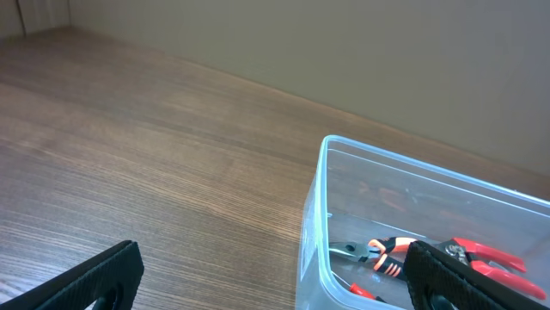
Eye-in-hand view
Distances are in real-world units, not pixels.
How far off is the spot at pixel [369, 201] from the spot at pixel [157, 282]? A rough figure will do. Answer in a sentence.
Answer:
The vector from the spot at pixel [157, 282] to the spot at pixel [369, 201] has a length of 25 cm.
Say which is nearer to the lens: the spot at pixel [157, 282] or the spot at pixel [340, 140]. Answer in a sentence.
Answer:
Of the two, the spot at pixel [157, 282] and the spot at pixel [340, 140], the one nearest the camera is the spot at pixel [157, 282].
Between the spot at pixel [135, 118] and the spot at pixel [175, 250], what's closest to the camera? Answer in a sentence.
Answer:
In the depth comparison of the spot at pixel [135, 118] and the spot at pixel [175, 250], the closer one is the spot at pixel [175, 250].
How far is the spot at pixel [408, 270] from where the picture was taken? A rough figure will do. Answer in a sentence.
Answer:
The distance from the camera to the spot at pixel [408, 270] comes out to 9 cm.
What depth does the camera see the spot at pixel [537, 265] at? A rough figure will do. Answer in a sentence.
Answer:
Along the camera's viewing axis, the spot at pixel [537, 265] is 34 cm out.
